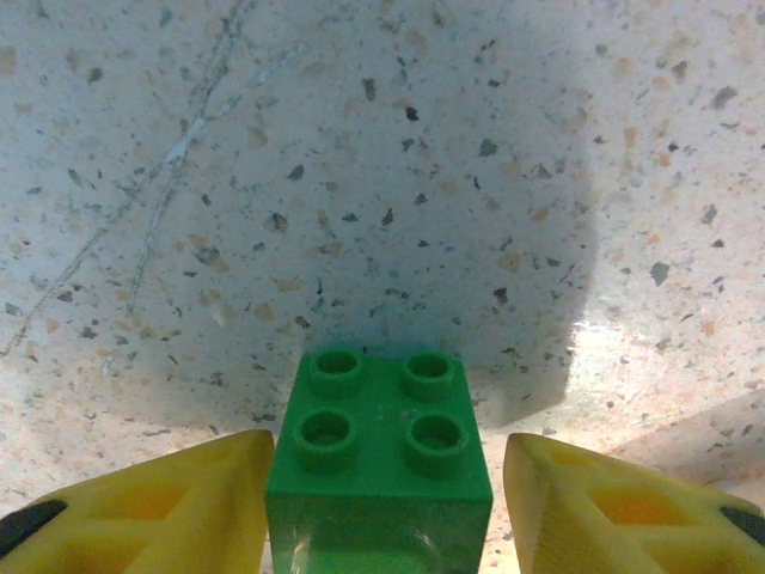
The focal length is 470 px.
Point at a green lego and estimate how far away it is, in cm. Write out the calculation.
Location: (378, 487)
Edges: (274, 460), (484, 460)
Size in pixels = 484 - 274 = 210 px
Physical size ≈ 3.1 cm
Distance = focal length × physical size / size in pixels = 470 × 3.1 / 210 = 6.9 cm
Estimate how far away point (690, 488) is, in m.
0.067
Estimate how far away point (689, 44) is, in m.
0.065
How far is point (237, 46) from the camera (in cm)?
6.6
